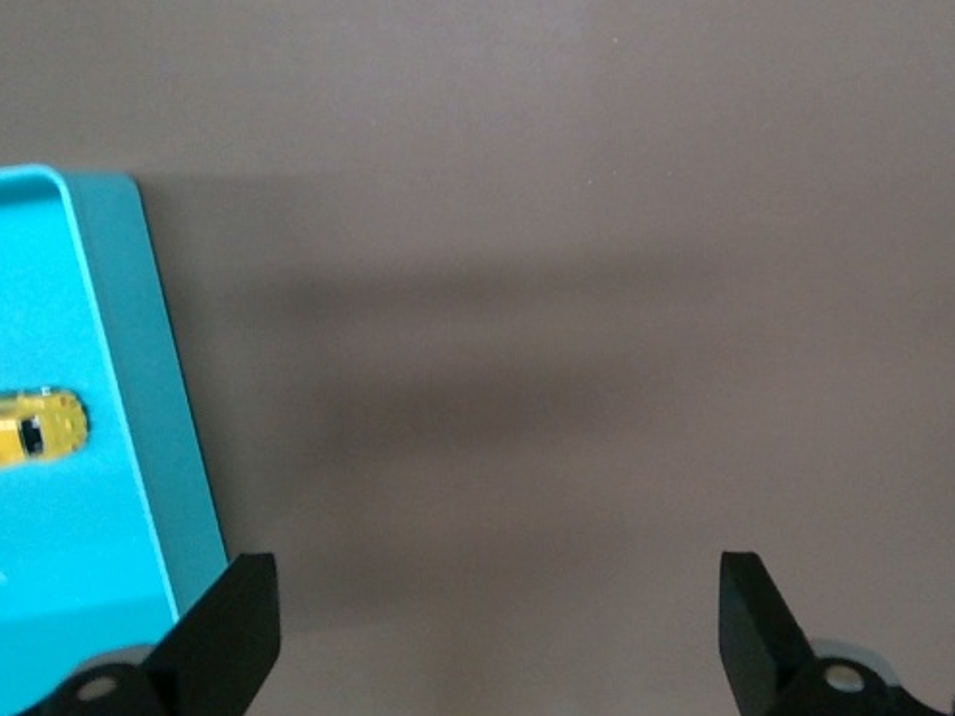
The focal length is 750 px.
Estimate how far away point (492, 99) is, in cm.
48.4
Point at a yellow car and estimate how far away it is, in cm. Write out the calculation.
Pixel: (0, 433)
Edges: (2, 395), (8, 467)
Size in pixels = sqrt((8 - 2)^2 + (467 - 395)^2) = 72 px
Real size: about 4.7 cm
Distance = focal length * real size / size in pixels = 750 * 4.7 / 72 = 49.0 cm
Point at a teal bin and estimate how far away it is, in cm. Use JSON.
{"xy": [147, 392], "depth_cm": 43.7}
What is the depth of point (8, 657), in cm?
50.0
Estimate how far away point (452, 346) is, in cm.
51.7
